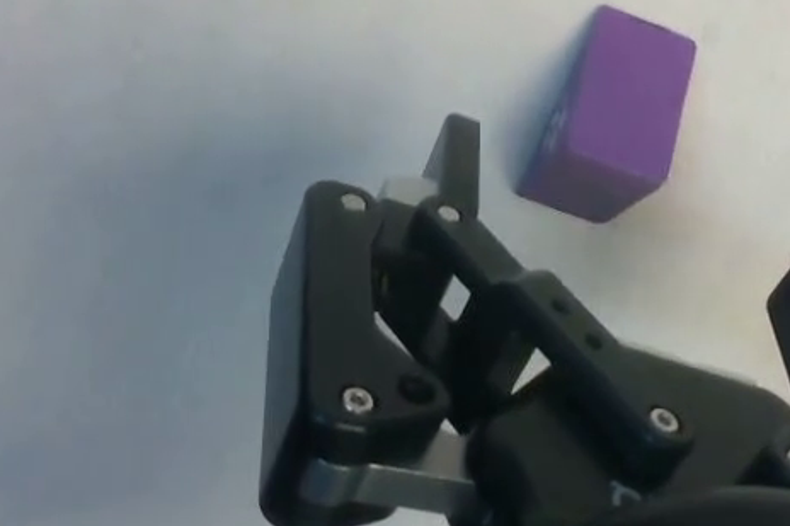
the purple block at (x=606, y=148) grasp width: 3.3cm
the purple block at (x=606, y=148) estimated length: 5.6cm
